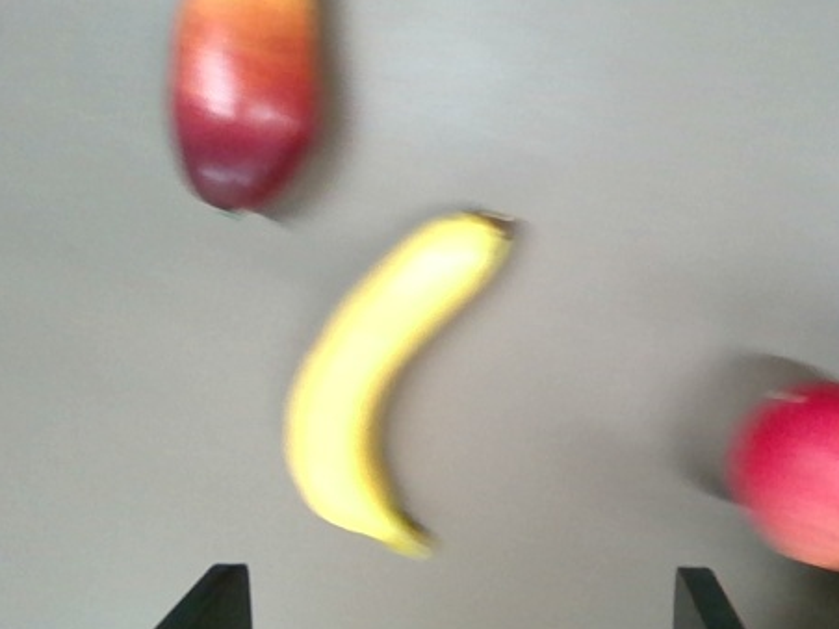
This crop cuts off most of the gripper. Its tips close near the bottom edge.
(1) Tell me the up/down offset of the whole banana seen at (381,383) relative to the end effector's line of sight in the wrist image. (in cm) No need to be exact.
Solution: 2 cm up
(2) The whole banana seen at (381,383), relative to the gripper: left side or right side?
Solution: left
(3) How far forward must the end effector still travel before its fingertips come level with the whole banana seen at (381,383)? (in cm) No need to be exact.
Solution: 20 cm
